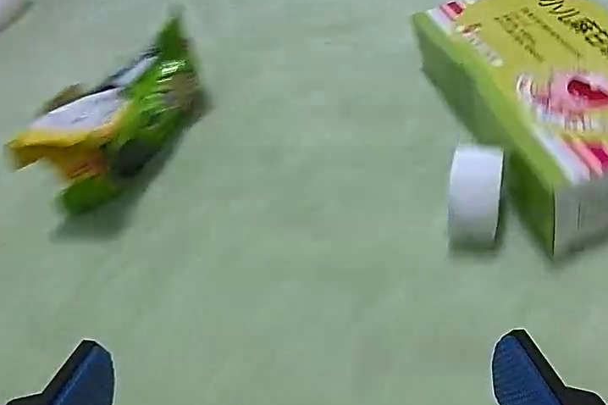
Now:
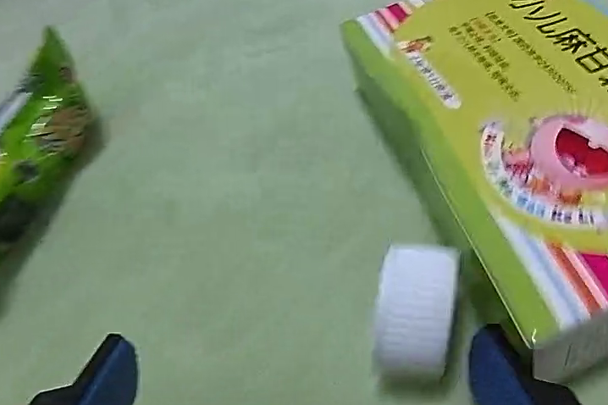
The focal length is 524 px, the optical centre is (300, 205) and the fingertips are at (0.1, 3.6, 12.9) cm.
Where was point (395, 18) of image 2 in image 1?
[453, 11]
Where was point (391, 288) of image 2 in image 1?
[458, 176]
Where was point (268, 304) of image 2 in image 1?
[358, 208]
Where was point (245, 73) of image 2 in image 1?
[323, 59]
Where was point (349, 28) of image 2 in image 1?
[418, 18]
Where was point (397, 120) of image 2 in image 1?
[457, 77]
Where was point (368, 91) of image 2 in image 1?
[432, 65]
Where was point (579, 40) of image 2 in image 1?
[587, 25]
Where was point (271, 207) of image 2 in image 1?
[355, 147]
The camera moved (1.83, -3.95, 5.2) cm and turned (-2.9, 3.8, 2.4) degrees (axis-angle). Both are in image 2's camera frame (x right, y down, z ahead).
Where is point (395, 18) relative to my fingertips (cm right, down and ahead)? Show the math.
Match in image 1: (453, 11)
Lens distortion: too large to triangulate
Depth ≈ 17.7 cm
Right of the camera ≈ 3.4 cm
Down from the camera ≈ -6.7 cm
Offset = (right, down, depth) − fingertips = (3.4, -6.7, 17.7) − (0.1, 3.6, 12.9) = (3.3, -10.3, 4.8) cm
Would the fingertips close on that exact spot? no
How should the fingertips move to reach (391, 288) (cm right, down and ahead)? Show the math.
Match in image 1: (458, 176)
Lens distortion: small
Corrected for the turn = (458, 176) rotated by (2.9, -3.8, -2.4) degrees = (420, 144)
Disparity in y = 144 − 288 = -144 px
Pixels from centre = 144 − 205 = -61 px
Depth = (focal length × move down − pixels from centre × move ahead) / disparity = (524 × (-3.95) − (-61) × 5.2) / (-144) = (-2069.8 − (-317.2)) / (-144) = -1752.6 / (-144) = 12.2 cm
Right of the camera = (x − centre x) × depth / focal length = (391 − 300) × 12.2 / 524 = 2.1 cm
Down from the camera = (y − centre y) × depth / focal length = (288 − 205) × 12.2 / 524 = 1.9 cm
Offset = (right, down, depth) − fingertips = (2.1, 1.9, 12.2) − (0.1, 3.6, 12.9) = (2.0, -1.7, -0.7) cm
Would the fingertips close on that exact spot? no
